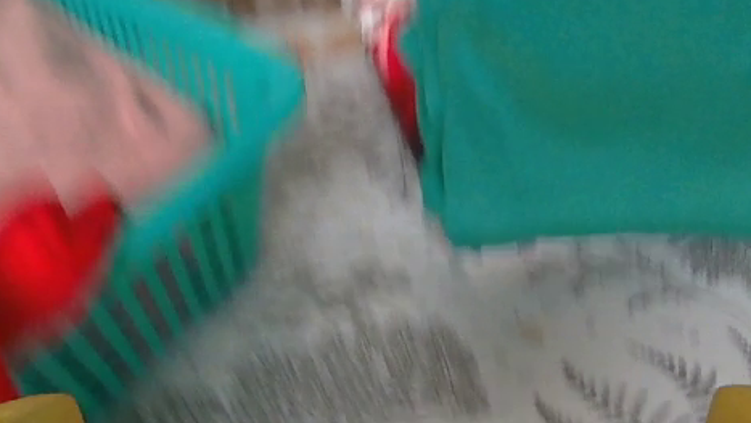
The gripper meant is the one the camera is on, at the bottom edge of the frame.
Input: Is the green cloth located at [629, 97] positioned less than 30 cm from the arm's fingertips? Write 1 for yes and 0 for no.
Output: 1
